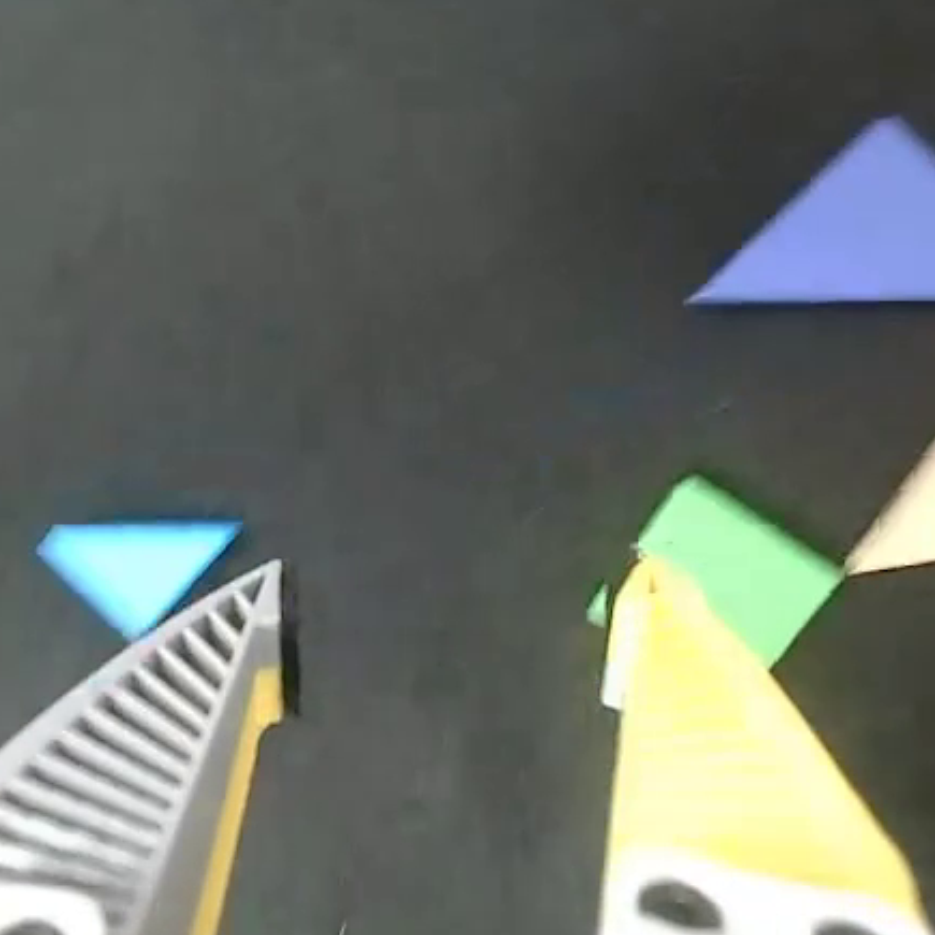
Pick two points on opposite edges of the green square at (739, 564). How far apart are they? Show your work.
Actual size ≈ 3.7 cm
Edge pixels: (663, 503), (809, 620)
Size in pixels = √((809 - 663)² + (620 - 503)²) = 187 px
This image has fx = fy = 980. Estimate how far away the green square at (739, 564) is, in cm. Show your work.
Distance from the camera = focal length × actual size / size in pixels = 980 × 3.7 / 187 = 19.4 cm
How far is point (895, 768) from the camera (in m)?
0.207
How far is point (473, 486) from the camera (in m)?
0.218
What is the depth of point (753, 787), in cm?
8.8
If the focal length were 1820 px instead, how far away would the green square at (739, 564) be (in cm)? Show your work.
Distance from the camera = focal length × actual size / size in pixels = 1820 × 3.7 / 187 = 36.0 cm
